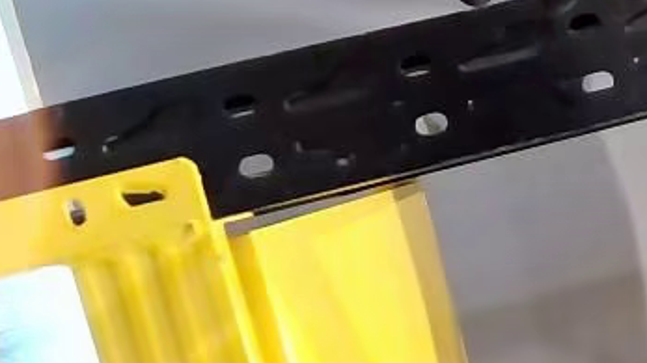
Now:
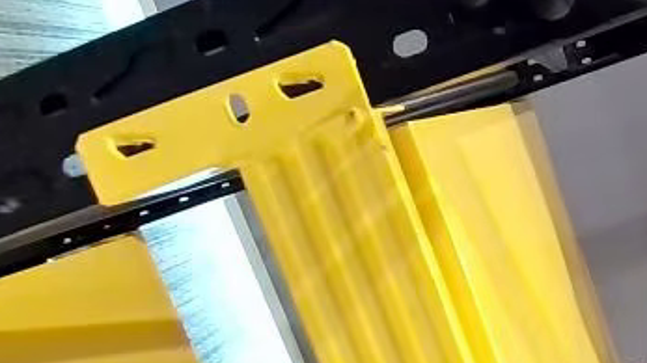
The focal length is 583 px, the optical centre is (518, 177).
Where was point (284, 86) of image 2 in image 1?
[126, 195]
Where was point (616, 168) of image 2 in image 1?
[504, 251]
